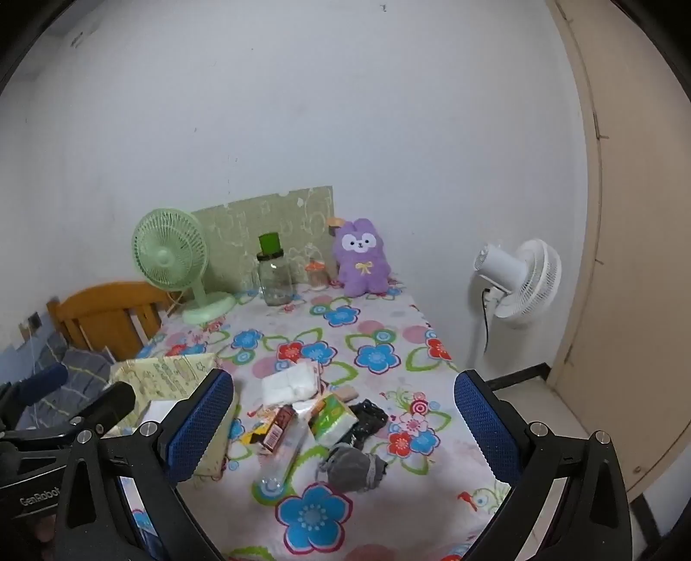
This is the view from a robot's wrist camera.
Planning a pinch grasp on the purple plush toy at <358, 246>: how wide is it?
Maybe 4.8 inches.
